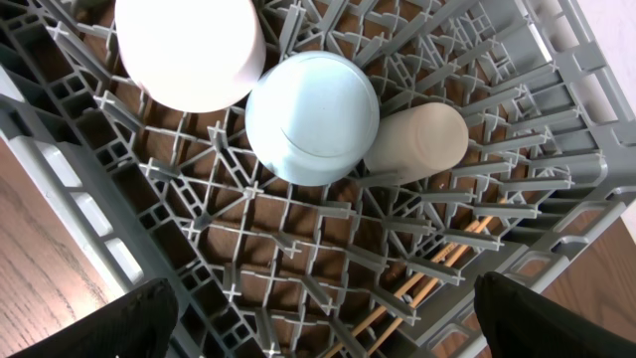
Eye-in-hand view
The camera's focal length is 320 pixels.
(1) Please identify which of the surface at (75, 154) and the surface at (431, 273) is nearest the camera. Tell me briefly.
Solution: Closer: the surface at (75, 154)
(2) Estimate depth: the surface at (323, 305). [centimeters] Answer in a sentence.
Solution: Its depth is about 28.7 centimeters.
(3) In this picture, how far from the camera is the surface at (541, 237)? [centimeters] Answer in a sentence.
Solution: It's 35.1 centimeters away.
